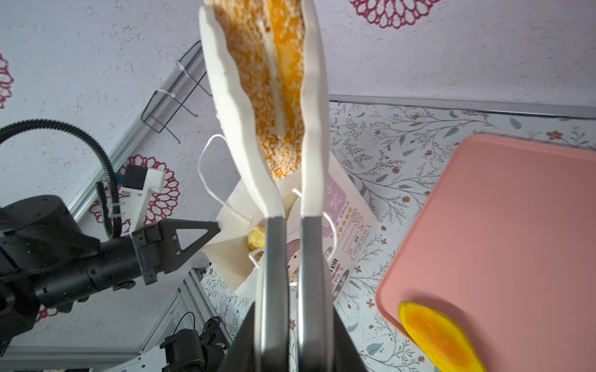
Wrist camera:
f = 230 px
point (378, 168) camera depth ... 55 cm
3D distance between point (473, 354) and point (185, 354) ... 48 cm
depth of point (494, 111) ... 47 cm
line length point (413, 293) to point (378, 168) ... 27 cm
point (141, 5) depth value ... 50 cm
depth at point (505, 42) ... 41 cm
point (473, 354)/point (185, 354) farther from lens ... Point (185, 354)
